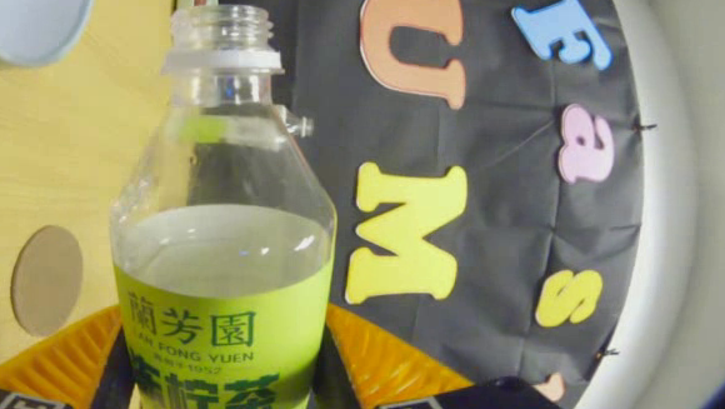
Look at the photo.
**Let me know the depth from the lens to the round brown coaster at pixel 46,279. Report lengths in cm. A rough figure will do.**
27

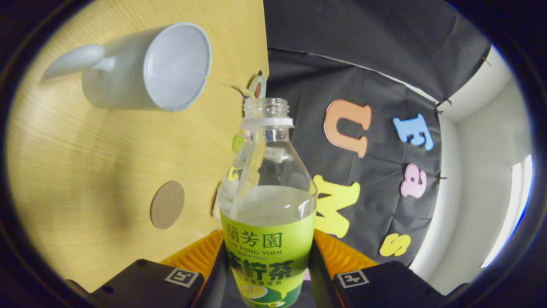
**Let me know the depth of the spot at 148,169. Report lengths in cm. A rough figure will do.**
24

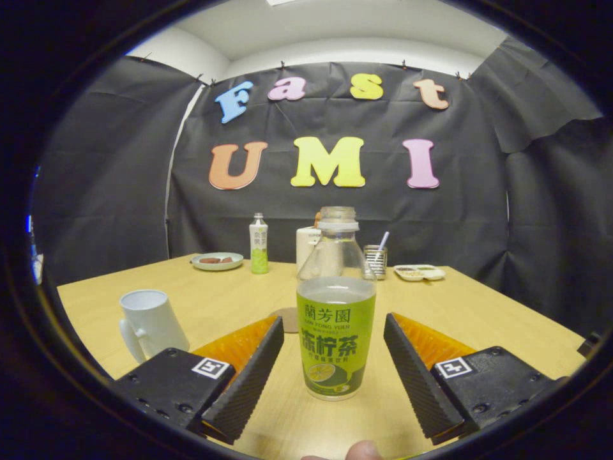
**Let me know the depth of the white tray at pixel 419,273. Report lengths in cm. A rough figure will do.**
53

